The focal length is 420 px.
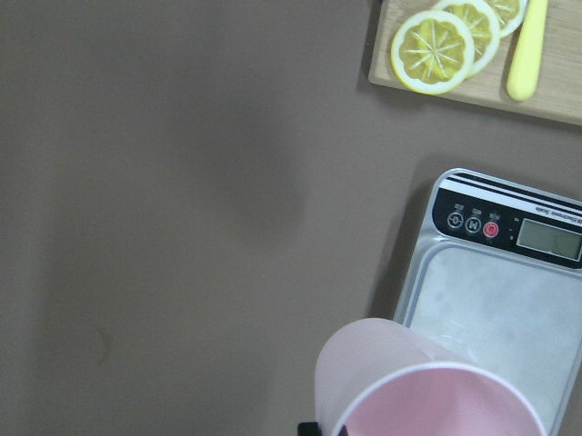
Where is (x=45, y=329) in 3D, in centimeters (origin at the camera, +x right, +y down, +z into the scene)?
(-18.8, 8.3, 32.3)

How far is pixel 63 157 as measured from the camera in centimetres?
31.1

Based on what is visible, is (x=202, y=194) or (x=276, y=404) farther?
(x=276, y=404)

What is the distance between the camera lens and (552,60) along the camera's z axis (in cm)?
31.4

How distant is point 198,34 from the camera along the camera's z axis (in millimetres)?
309

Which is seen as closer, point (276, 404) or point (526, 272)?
point (526, 272)

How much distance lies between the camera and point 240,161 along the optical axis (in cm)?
32.1

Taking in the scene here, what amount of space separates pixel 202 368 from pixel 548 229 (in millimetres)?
290

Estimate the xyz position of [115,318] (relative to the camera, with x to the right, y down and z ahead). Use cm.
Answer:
(-13.6, 7.6, 32.6)

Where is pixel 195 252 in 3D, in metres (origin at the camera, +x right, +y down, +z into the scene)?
(-0.074, 0.024, 0.326)

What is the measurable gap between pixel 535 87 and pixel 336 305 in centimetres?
22.4

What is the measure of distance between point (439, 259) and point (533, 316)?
0.086 m

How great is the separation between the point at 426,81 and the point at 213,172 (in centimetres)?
16.9

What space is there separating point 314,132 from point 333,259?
0.100 m

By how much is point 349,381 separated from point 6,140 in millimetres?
296

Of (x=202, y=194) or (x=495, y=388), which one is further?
(x=202, y=194)

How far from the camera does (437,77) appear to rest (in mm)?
302

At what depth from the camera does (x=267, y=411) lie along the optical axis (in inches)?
13.55

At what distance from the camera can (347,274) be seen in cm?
33.7

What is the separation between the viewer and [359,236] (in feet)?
1.099

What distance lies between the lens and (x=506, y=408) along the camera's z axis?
0.195m
